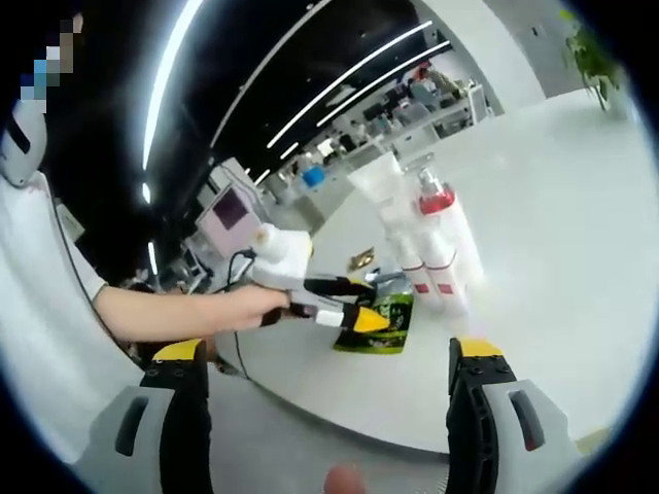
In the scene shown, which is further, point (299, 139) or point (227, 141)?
point (299, 139)

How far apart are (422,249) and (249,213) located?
694mm

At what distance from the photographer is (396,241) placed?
210 millimetres

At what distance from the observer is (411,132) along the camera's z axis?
2.04 metres

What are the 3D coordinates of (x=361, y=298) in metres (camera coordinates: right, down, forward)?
(0.060, 0.087, 0.359)

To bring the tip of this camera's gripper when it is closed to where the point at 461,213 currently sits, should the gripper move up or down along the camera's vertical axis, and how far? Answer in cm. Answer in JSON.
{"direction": "up", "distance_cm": 9.1}

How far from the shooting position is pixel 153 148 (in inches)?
24.79

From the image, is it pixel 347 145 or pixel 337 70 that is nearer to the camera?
pixel 337 70

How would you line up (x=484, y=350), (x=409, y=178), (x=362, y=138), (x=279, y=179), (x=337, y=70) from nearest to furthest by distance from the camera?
(x=484, y=350) → (x=409, y=178) → (x=337, y=70) → (x=362, y=138) → (x=279, y=179)

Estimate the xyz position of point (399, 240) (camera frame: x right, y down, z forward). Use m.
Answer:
(0.072, -0.007, 0.208)

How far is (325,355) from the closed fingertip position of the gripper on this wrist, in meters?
0.21

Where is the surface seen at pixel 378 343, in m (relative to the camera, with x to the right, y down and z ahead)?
(0.067, 0.124, 0.260)

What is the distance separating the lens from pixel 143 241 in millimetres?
3231

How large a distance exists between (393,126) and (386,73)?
1370 mm

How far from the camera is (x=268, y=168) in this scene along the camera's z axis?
15.895 feet

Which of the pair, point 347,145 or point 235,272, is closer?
point 235,272

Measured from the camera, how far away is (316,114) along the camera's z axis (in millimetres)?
4299

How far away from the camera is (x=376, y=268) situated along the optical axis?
1.358 feet

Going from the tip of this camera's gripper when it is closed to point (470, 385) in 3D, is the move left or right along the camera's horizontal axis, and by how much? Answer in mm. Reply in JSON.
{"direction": "right", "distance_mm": 42}

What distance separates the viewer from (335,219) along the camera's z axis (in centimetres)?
92.2

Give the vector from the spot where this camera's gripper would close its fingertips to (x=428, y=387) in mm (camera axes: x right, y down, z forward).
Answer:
(90, 83, 38)

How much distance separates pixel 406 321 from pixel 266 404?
0.838 ft

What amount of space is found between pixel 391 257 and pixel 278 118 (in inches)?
187.30

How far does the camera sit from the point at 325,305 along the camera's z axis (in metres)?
0.26

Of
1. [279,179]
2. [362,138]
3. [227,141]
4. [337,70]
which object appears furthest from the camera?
[279,179]

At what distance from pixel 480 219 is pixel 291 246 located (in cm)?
31.4

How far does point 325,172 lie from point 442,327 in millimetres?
3349
